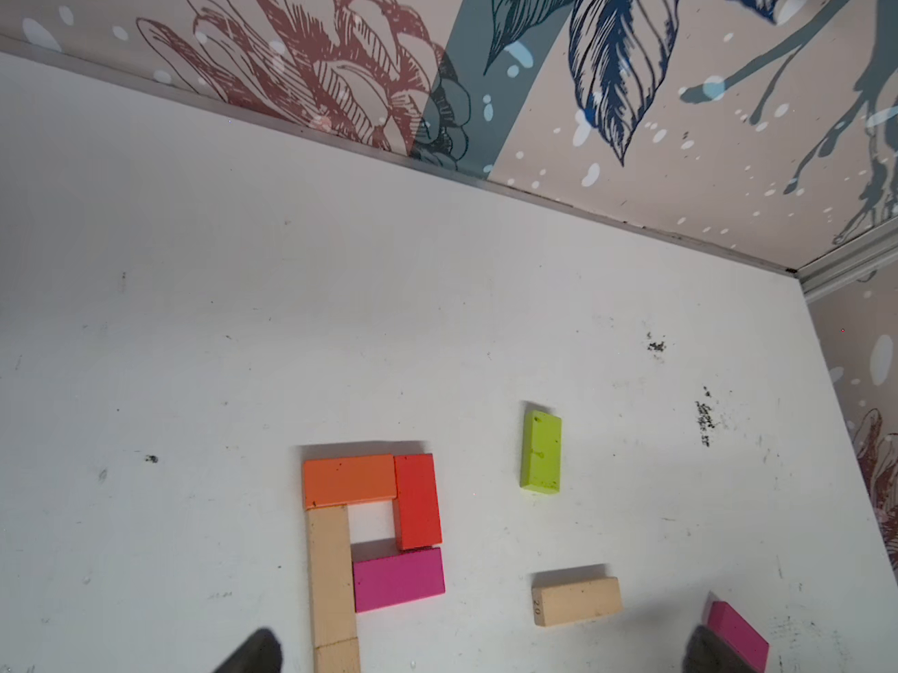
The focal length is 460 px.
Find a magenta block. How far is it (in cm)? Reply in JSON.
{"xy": [397, 579], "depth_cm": 30.4}
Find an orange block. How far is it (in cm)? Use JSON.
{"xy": [338, 479], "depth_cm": 30.6}
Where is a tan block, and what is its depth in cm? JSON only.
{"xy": [589, 599], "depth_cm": 36.0}
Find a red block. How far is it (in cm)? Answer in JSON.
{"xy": [415, 470], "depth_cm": 33.1}
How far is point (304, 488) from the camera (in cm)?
29.7
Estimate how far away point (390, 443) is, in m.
0.345
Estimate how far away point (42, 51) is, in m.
0.330
